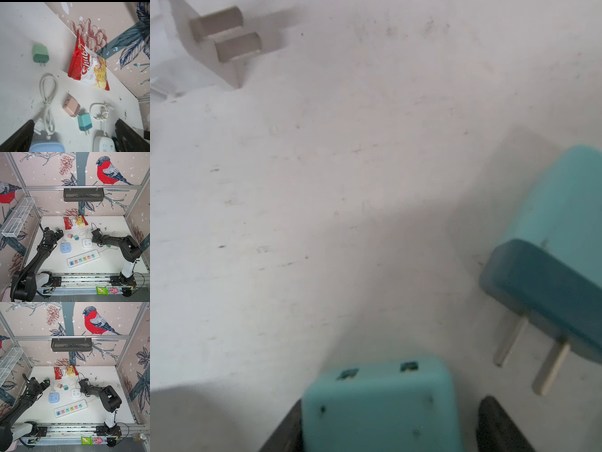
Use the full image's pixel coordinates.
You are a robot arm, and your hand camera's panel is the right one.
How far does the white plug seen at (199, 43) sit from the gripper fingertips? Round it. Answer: 12 cm.
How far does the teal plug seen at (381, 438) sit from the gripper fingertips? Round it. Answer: 2 cm.
